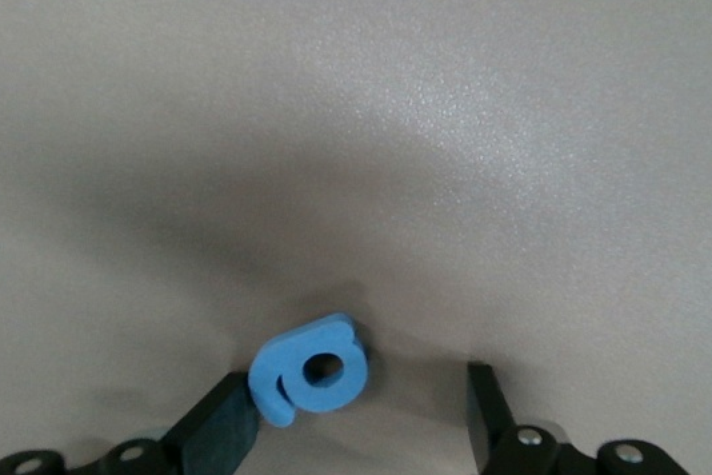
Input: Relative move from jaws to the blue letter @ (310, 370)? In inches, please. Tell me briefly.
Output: 0.5 in to the left, 0.8 in up and 0.7 in back to reach the blue letter @ (310, 370).
